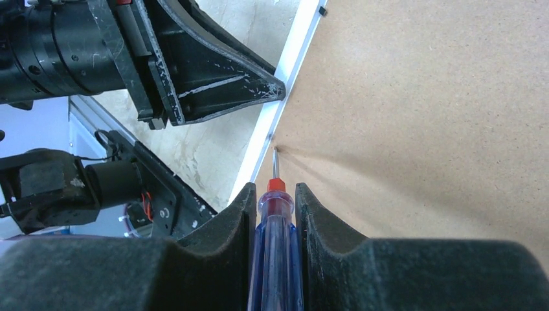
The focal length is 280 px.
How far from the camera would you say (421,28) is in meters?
0.16

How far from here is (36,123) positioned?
533 millimetres

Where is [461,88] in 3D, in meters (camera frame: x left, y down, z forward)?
(-0.100, -0.040, 0.154)

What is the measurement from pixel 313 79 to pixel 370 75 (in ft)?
0.14

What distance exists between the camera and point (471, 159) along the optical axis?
156mm

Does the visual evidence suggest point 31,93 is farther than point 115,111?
No

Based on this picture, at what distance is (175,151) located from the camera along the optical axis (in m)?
0.36

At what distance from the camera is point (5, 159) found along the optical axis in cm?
29.4

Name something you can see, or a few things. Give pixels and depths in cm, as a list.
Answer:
- blue-handled screwdriver (274, 260): 11.5 cm

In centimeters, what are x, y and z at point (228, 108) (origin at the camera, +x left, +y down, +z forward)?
(3.8, -3.9, 20.9)

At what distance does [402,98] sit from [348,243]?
5.16 inches

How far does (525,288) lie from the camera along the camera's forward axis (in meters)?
0.03

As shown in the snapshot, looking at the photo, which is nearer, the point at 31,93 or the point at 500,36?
the point at 500,36

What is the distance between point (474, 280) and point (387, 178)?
0.16 m

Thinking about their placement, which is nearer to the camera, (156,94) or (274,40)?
(156,94)

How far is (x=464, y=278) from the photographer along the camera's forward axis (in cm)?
3.1

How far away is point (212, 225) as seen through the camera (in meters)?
0.09

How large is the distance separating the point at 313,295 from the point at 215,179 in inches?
9.98
